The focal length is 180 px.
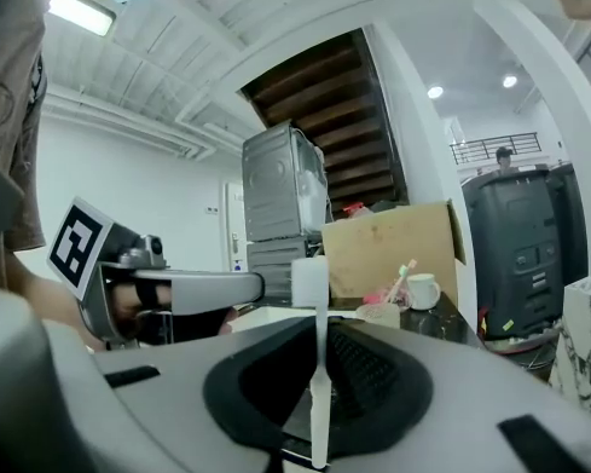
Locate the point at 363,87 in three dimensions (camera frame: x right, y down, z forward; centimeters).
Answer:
(60.4, -142.0, 134.0)

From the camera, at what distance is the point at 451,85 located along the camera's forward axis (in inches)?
80.77

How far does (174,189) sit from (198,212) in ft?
1.514

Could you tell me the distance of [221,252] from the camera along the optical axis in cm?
277.7

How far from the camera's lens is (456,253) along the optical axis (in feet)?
1.714

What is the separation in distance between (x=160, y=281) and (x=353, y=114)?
2.023 m

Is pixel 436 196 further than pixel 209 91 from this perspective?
No

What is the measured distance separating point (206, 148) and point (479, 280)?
10.184 ft

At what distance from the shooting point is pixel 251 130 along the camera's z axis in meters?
2.331

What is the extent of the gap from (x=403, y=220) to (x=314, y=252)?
63.4 cm

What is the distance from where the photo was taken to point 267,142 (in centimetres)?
123.4

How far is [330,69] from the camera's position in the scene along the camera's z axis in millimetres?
1273

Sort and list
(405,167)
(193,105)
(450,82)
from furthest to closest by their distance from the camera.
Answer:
(450,82) > (405,167) > (193,105)

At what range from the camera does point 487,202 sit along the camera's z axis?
62.1 centimetres

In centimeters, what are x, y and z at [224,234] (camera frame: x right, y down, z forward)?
(-112.9, -3.2, 283.9)

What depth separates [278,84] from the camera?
143.9cm

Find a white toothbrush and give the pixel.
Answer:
[320,367]

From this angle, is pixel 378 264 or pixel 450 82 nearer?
pixel 378 264
